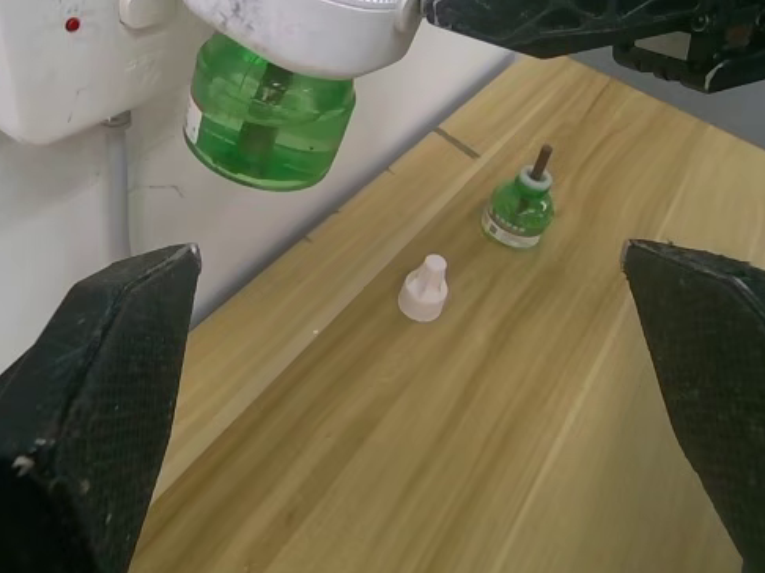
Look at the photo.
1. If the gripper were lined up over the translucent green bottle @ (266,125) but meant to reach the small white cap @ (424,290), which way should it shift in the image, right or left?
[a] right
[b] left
a
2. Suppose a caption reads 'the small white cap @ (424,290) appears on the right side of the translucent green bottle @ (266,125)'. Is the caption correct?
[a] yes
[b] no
a
